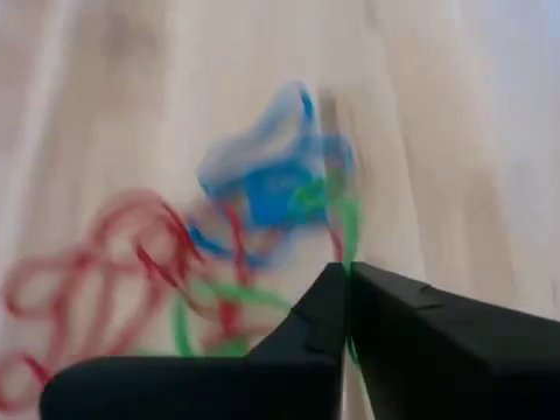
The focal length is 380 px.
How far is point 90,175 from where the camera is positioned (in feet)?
0.73

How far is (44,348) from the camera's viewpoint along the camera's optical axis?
192mm

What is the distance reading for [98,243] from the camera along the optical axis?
20.7cm

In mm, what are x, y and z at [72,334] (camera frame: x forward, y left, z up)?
(193, 102, -61)

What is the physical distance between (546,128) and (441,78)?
64mm

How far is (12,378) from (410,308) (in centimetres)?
20.6

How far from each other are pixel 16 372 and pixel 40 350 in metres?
0.01

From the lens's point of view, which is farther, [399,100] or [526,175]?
[399,100]

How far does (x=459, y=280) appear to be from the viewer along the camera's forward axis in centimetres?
17.6

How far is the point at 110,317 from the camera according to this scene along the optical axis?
0.19m

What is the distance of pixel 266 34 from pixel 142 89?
3.33 inches

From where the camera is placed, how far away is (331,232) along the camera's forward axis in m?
0.19

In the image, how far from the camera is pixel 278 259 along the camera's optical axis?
191 mm

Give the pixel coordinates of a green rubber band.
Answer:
(349, 231)

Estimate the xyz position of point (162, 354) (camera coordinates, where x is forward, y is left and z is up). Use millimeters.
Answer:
(184, 56, -69)

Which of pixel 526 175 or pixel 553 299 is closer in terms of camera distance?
pixel 553 299

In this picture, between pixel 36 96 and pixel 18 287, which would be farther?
pixel 36 96

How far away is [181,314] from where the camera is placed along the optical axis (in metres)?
0.19
